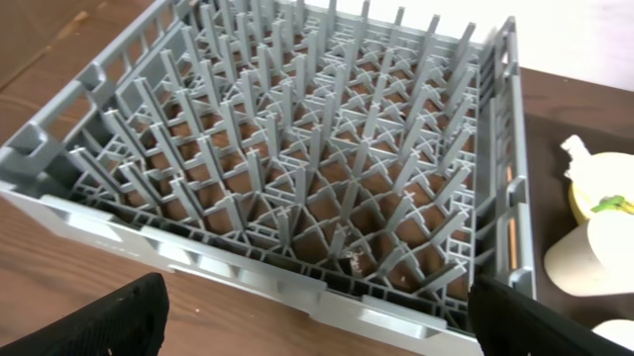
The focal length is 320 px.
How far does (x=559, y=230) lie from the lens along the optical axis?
0.395 m

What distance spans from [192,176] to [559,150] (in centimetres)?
51.3

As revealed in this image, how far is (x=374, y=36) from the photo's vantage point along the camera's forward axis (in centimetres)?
55.8

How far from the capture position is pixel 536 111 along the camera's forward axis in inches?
20.11

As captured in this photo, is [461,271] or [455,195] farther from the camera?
[455,195]

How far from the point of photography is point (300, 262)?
0.341 metres

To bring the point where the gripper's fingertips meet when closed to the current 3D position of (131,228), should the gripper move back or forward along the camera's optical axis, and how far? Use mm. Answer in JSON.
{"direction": "forward", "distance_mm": 167}

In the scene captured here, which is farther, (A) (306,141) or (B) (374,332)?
(A) (306,141)

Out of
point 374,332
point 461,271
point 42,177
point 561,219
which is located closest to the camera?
point 461,271

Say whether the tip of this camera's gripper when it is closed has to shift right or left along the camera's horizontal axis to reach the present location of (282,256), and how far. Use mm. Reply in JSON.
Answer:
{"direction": "left", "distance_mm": 38}

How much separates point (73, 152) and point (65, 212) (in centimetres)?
6.6

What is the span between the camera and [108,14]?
570 mm

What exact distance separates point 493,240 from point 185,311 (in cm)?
32.5

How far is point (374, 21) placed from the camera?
558 mm

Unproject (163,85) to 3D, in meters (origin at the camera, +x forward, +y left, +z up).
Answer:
(0.471, 0.229, 0.137)

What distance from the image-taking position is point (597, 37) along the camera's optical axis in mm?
497

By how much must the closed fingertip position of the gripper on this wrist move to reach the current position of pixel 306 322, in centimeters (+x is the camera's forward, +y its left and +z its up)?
(23.3, 1.2, -11.4)

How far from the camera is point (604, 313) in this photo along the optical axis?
0.347 meters

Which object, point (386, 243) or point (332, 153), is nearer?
point (386, 243)

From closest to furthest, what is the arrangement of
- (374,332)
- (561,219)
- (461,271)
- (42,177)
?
(461,271), (374,332), (42,177), (561,219)

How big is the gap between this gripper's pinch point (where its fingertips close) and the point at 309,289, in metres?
0.162

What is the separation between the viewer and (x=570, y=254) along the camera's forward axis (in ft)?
1.075

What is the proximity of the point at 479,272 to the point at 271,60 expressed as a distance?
0.407m

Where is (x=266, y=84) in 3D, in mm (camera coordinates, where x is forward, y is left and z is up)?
(458, 75, 134)

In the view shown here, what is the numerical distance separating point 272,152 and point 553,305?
36.0cm

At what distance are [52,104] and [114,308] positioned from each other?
358mm

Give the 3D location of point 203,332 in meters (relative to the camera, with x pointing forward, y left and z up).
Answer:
(0.317, 0.115, -0.153)
